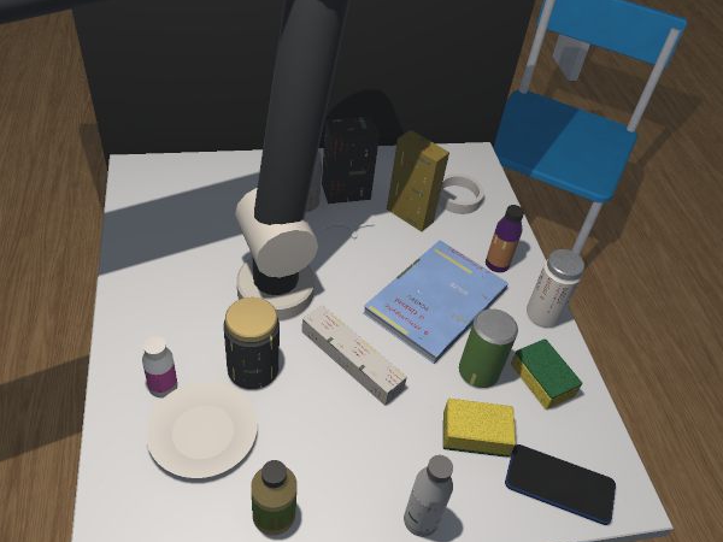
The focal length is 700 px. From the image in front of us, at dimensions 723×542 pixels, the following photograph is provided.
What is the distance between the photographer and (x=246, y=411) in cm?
101.5

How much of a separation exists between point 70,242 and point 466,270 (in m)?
1.626

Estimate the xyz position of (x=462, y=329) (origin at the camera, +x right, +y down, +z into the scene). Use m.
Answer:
(0.164, 0.095, 1.145)

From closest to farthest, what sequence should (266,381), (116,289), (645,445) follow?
(266,381), (116,289), (645,445)

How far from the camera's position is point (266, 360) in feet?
3.313

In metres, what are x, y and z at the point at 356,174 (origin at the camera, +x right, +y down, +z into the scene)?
(-0.010, -0.181, 1.309)

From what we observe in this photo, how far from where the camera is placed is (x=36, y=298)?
7.214 feet

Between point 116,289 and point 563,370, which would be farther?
point 116,289

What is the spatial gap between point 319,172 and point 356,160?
0.071m

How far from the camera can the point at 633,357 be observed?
2257 mm

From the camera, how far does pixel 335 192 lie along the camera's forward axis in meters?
1.330

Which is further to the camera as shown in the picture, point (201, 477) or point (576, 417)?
point (576, 417)

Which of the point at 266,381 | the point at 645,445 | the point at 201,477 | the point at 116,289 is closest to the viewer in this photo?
the point at 201,477

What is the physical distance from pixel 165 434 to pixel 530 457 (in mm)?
520

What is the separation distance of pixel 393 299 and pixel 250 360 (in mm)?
289

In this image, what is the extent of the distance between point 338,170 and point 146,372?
20.25 inches

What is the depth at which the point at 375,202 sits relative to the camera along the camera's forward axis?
1.364 meters

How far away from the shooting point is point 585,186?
6.861 feet

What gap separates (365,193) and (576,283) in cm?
44.5

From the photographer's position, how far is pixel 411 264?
4.048ft

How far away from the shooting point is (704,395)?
2180 millimetres

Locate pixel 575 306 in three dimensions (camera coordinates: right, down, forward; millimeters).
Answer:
(727, 121, 2382)

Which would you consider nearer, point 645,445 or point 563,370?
point 563,370
